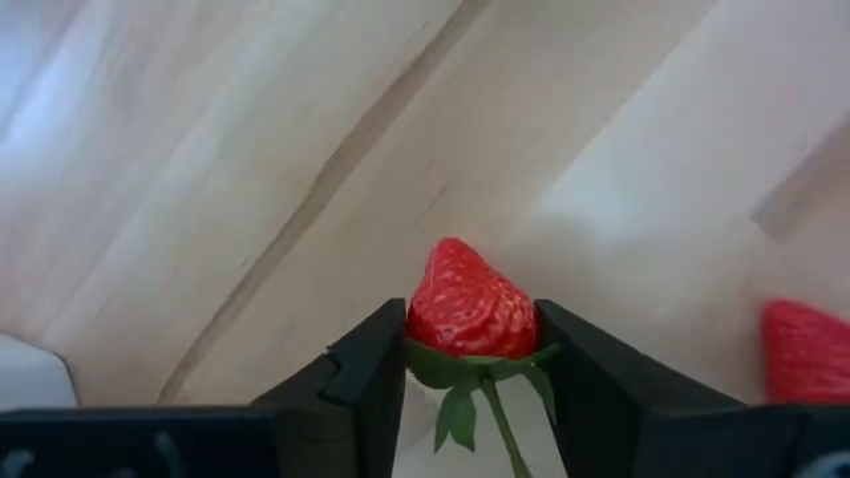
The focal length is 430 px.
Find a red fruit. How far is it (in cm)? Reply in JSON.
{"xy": [470, 316], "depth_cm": 9.2}
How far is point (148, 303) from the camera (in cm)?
13.3
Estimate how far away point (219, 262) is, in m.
0.129
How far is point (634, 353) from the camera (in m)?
0.076
